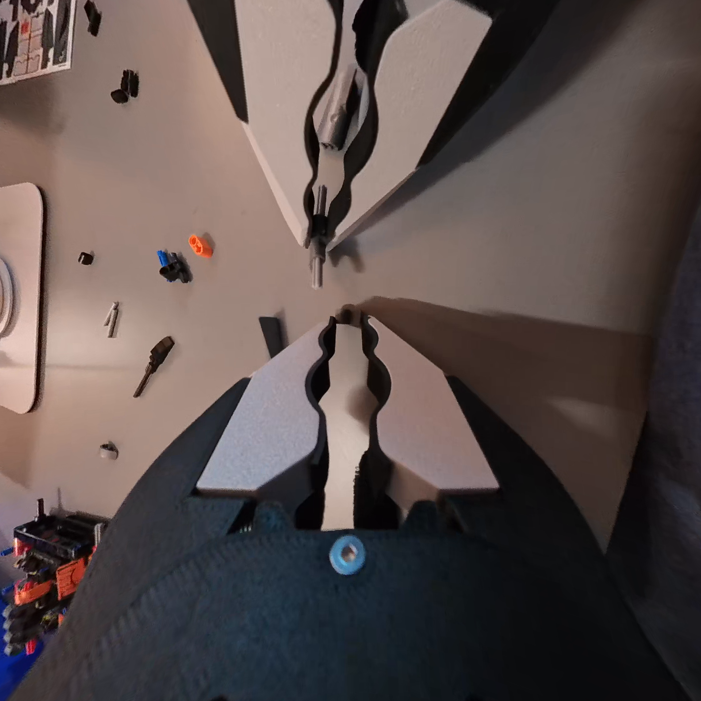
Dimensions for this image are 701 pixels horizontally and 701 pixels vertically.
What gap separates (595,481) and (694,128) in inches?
5.25

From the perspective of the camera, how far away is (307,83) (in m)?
0.09

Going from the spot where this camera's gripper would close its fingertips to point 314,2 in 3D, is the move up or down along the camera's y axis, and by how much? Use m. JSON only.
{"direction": "up", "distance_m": 0.068}

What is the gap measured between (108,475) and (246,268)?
21.7 cm

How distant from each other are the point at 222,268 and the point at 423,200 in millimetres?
131

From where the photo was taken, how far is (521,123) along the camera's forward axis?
12.5cm

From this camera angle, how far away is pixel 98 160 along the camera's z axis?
24.4cm

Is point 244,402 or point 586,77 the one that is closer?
point 244,402

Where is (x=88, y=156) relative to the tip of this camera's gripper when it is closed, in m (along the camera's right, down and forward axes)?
(-0.222, -0.149, 0.097)

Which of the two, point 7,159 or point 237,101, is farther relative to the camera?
point 7,159

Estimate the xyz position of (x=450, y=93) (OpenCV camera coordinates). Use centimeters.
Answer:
(3.0, -7.7, 8.8)

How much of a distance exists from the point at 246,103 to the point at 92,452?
301mm

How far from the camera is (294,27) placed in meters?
0.07

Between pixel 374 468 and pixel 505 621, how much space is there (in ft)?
0.12

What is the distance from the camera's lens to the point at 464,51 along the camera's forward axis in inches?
3.15

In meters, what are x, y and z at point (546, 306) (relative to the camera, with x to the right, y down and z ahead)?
(0.082, -0.019, 0.123)

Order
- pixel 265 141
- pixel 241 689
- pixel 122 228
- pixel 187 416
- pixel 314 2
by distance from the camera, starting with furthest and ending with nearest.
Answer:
pixel 122 228 > pixel 187 416 > pixel 265 141 > pixel 314 2 > pixel 241 689

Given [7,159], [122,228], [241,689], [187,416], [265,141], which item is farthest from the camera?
[7,159]

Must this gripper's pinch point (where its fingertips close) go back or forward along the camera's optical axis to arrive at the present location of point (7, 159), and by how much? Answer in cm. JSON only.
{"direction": "forward", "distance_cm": 15.4}

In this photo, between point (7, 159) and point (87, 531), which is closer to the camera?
point (87, 531)

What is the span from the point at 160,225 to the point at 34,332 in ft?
0.63

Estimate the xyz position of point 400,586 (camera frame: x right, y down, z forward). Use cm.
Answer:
(0.8, 3.6, 4.5)

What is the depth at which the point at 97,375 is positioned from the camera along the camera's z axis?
0.25m

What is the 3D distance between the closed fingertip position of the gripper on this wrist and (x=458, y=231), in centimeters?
6.5

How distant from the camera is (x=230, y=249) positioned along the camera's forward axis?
0.19 meters

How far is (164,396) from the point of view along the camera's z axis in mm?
217

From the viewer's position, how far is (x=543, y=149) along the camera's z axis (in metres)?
0.12
